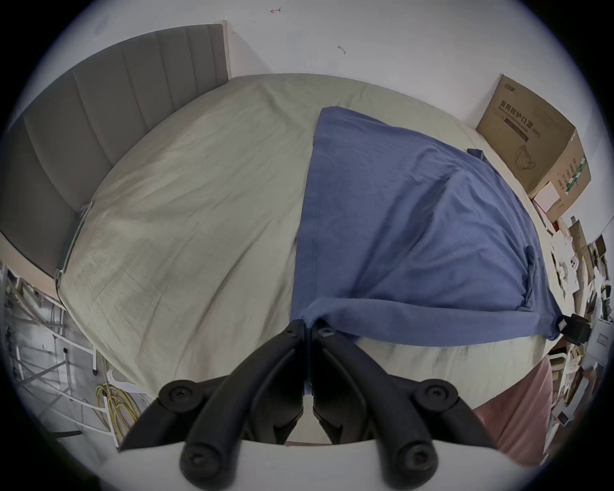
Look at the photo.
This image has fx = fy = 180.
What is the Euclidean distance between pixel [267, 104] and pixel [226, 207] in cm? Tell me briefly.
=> Best guess: 36 cm.
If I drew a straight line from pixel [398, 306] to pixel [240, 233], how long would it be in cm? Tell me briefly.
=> It comes to 16 cm.
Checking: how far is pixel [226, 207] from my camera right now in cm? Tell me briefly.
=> Approximately 19 cm.
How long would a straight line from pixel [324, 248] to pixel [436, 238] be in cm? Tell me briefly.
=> That's roughly 13 cm.
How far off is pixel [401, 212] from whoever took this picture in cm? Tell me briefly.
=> Looks like 20 cm.
